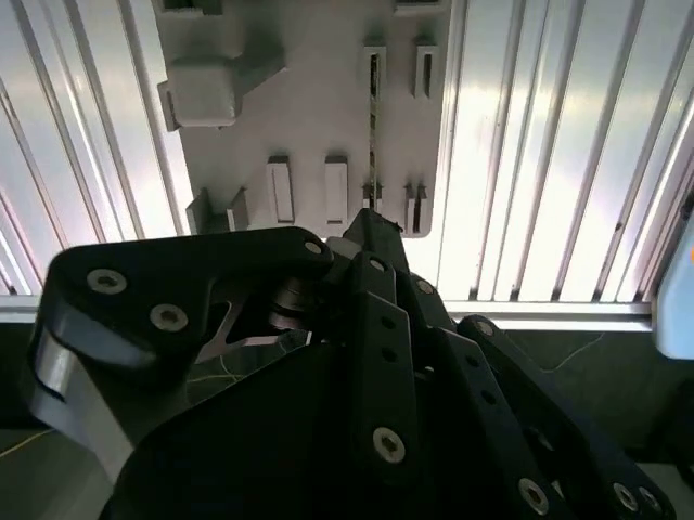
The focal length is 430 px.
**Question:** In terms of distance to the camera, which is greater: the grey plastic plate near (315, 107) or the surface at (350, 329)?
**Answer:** grey plastic plate near (315, 107)

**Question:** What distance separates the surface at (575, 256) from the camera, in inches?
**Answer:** 15.5

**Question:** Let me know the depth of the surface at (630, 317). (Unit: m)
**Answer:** 0.425

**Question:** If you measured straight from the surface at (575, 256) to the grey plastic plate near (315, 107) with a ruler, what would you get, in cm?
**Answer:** 26.9

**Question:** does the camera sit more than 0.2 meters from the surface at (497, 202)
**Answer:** yes

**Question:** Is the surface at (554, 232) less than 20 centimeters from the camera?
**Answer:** no

